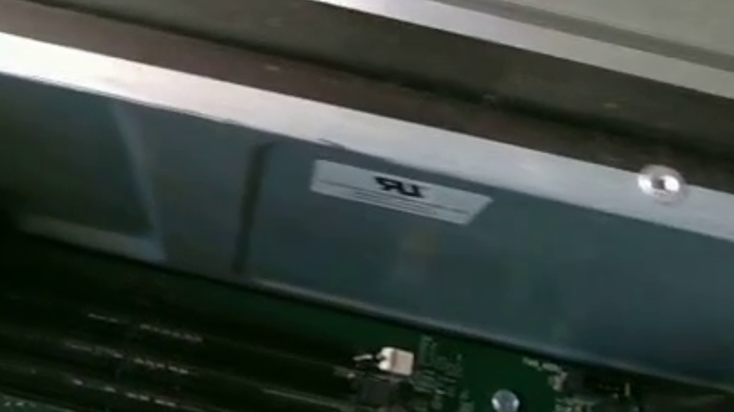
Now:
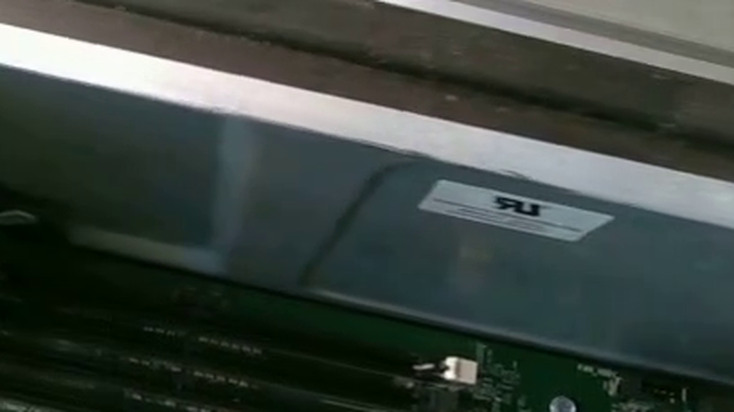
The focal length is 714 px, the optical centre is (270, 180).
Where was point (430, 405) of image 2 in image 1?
[364, 395]
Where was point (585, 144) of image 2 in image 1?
[405, 115]
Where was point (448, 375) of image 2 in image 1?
[384, 365]
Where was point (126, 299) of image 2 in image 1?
[71, 286]
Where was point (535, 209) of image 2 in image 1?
[416, 190]
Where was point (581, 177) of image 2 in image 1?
[399, 146]
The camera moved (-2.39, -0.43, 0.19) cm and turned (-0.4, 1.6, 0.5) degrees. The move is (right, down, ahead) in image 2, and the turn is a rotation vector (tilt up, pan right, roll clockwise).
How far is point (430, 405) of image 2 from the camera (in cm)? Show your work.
Match in image 1: (364, 395)
Lens distortion: small
Corrected for the turn = (364, 395) rotated by (0.4, -1.6, -0.5) degrees = (345, 388)
Shift in x = 345 - 430 = -85 px
Pixels from centre = 345 - 270 = 75 px
Depth = (focal length * move right - pixels from centre * move ahead) / shift = (714 * (-2.39) - 75 * 0.19) / (-85) = (-1706.46 - 14.25) / (-85) = -1720.71 / (-85) = 20.2 cm
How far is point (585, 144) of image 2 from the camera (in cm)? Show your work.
Match in image 1: (405, 115)
Lens distortion: small
Corrected for the turn = (405, 115) rotated by (0.4, -1.6, -0.5) degrees = (384, 109)
Shift in x = 384 - 585 = -201 px
Pixels from centre = 384 - 270 = 114 px
Depth = (focal length * move right - pixels from centre * move ahead) / shift = (714 * (-2.39) - 114 * 0.19) / (-201) = (-1706.46 - 21.66) / (-201) = -1728.12 / (-201) = 8.6 cm
